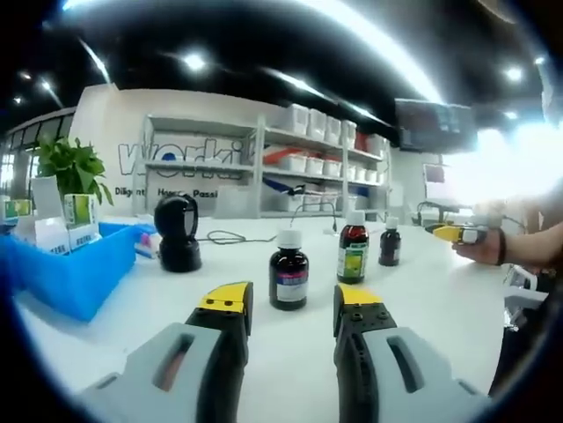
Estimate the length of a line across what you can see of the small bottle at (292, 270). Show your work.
True span ≈ 4.4 cm
Endpoints: (269, 270), (308, 270)
Apparent span = 308 − 269 = 39 px
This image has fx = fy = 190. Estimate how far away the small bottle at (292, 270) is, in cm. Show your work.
Distance from the camera = focal length × true span / apparent span = 190 × 4.4 / 39 = 21.4 cm
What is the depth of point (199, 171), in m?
2.401
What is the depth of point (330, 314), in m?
0.187
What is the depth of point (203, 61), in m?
1.926
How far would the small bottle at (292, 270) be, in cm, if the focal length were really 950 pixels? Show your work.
Distance from the camera = focal length × true span / apparent span = 950 × 4.4 / 39 = 107.2 cm
